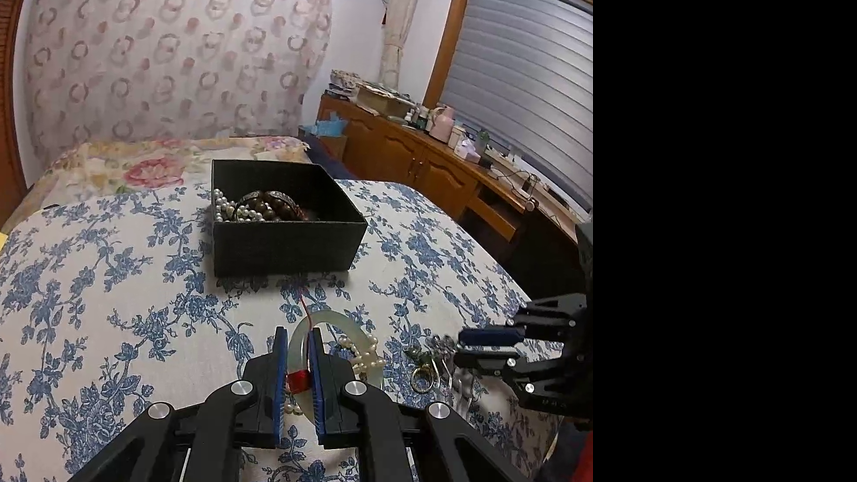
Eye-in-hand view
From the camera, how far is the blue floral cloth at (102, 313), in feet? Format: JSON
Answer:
{"value_ft": 0.5}
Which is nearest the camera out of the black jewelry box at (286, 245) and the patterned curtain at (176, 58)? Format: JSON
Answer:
{"value": "black jewelry box"}
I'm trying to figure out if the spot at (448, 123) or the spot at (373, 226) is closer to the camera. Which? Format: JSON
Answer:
{"value": "spot at (373, 226)"}
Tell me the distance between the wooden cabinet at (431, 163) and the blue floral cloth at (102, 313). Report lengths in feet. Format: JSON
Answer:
{"value_ft": 5.2}
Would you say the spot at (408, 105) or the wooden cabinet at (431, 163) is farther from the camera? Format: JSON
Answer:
{"value": "spot at (408, 105)"}
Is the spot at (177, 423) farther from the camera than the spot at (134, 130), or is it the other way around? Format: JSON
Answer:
{"value": "spot at (134, 130)"}
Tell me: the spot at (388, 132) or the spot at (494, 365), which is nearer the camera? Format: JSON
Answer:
{"value": "spot at (494, 365)"}
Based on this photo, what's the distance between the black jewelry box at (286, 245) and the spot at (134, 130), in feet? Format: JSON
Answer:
{"value_ft": 6.6}
